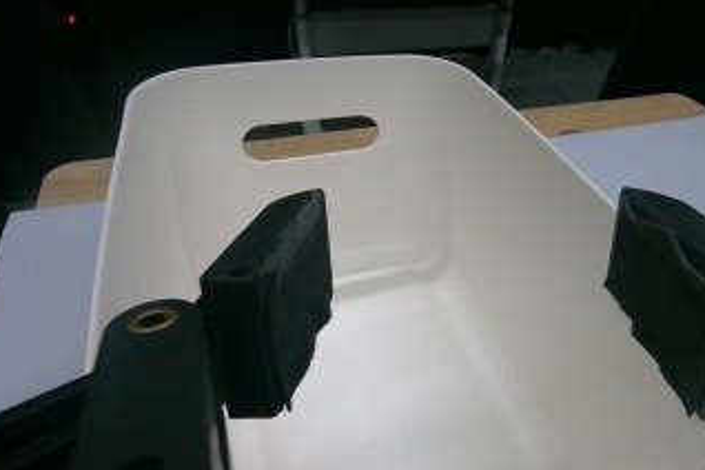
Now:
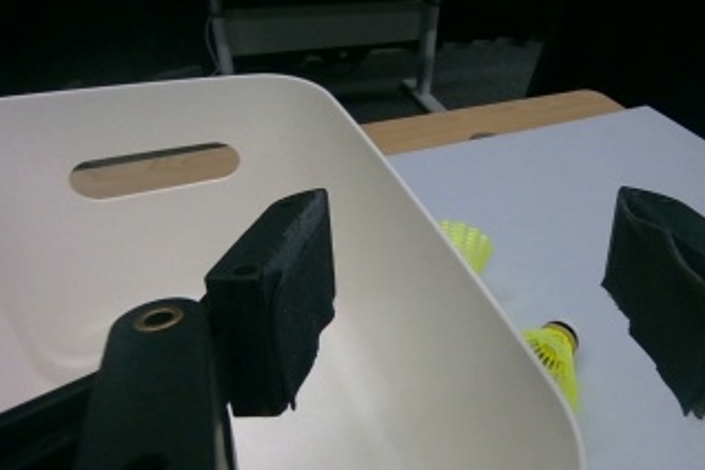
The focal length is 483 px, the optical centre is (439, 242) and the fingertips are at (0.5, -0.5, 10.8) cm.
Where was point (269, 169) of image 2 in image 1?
[403, 144]
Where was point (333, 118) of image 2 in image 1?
[478, 97]
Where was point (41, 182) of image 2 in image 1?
[220, 142]
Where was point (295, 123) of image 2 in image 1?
[433, 101]
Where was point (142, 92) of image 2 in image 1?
[306, 66]
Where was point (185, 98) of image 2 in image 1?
[341, 74]
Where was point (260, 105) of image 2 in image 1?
[403, 83]
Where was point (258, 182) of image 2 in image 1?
[391, 155]
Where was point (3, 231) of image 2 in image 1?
[188, 183]
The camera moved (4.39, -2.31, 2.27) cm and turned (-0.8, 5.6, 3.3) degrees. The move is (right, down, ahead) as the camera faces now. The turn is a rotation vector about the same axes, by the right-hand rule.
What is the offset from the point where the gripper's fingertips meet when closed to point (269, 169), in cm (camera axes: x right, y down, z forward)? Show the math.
Match in image 1: (403, 144)
Lens distortion: small
Without the rotation = (403, 144) rotated by (0.8, -5.6, -3.3) degrees = (349, 139)
Shift in x = 349 - 269 = 80 px
Pixels from centre = 349 - 439 = -90 px
Depth = (focal length × move right - pixels from centre × move ahead) / shift = (483 × 4.39 - (-90) × 2.27) / 80 = (2120.37 - (-204.3)) / 80 = 2324.67 / 80 = 29.1 cm
Right of the camera = (x - centre x) × depth / focal length = (269 - 439) × 29.1 / 483 = -10.2 cm
Down from the camera = (y - centre y) × depth / focal length = (169 - 242) × 29.1 / 483 = -4.4 cm
Offset = (right, down, depth) - fingertips = (-10.2, -4.4, 29.1) - (0.5, -0.5, 10.8) = (-10.7, -3.9, 18.3) cm
If I closed now, would that point be between the fingertips? no
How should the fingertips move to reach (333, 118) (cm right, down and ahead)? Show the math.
Match in image 1: (478, 97)
Lens distortion: small
Without the rotation = (478, 97) rotated by (0.8, -5.6, -3.3) degrees = (422, 89)
Shift in x = 422 - 333 = 89 px
Pixels from centre = 422 - 439 = -17 px
Depth = (focal length × move right - pixels from centre × move ahead) / shift = (483 × 4.39 - (-17) × 2.27) / 89 = (2120.37 - (-38.59)) / 89 = 2158.96 / 89 = 24.3 cm
Right of the camera = (x - centre x) × depth / focal length = (333 - 439) × 24.3 / 483 = -5.3 cm
Down from the camera = (y - centre y) × depth / focal length = (118 - 242) × 24.3 / 483 = -6.2 cm
Offset = (right, down, depth) - fingertips = (-5.3, -6.2, 24.3) - (0.5, -0.5, 10.8) = (-5.8, -5.7, 13.5) cm
If I closed now, would that point be between the fingertips? no
